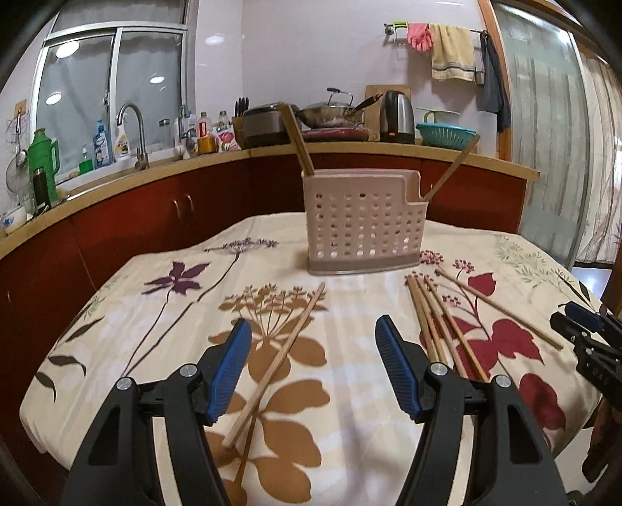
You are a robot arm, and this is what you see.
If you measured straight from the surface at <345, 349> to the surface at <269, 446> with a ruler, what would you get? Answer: ~123mm
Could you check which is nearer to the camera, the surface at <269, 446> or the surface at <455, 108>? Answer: Looks like the surface at <269, 446>.
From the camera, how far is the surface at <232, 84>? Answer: Depth: 1323mm.
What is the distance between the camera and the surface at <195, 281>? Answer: It's 359mm away.
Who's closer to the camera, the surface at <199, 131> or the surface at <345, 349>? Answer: The surface at <345, 349> is the nearer one.
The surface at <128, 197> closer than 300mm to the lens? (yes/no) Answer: No.
